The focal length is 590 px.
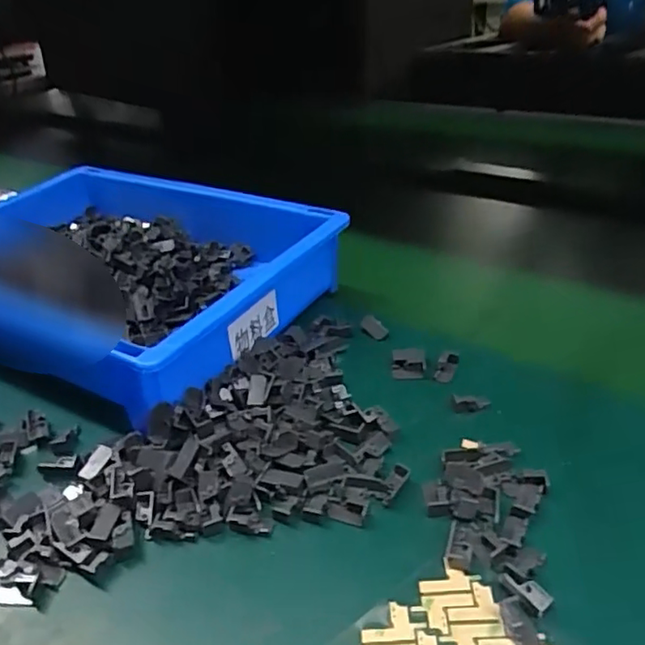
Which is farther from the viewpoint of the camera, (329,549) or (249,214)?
(249,214)

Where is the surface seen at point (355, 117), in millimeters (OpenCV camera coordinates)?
(54, -340, 981)

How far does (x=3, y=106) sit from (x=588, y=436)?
1147mm

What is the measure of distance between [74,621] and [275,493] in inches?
4.27

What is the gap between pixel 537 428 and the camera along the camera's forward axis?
1.125 ft

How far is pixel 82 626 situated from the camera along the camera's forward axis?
0.880 feet

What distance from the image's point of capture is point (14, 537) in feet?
0.975

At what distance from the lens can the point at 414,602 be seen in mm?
263

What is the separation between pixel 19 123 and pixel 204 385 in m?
0.876

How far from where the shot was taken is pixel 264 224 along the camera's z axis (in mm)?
495

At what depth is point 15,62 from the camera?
123.7 centimetres

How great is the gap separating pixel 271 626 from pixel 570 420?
20.0cm

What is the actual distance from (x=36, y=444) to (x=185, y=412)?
0.104 metres

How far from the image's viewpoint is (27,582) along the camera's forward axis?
0.279 metres

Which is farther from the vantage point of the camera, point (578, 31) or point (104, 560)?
point (578, 31)

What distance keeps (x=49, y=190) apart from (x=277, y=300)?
282 mm

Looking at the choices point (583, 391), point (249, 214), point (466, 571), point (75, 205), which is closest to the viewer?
point (466, 571)

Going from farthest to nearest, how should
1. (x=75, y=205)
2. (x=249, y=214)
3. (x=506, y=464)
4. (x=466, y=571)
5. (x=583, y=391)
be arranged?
(x=75, y=205) > (x=249, y=214) > (x=583, y=391) > (x=506, y=464) > (x=466, y=571)

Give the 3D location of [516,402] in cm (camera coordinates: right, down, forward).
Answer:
(11.7, 4.8, 35.7)

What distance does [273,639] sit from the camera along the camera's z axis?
255 millimetres

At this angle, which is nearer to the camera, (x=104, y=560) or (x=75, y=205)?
(x=104, y=560)

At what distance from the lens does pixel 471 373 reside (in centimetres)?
38.5

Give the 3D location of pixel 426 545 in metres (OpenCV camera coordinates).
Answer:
(0.050, 0.107, 0.285)
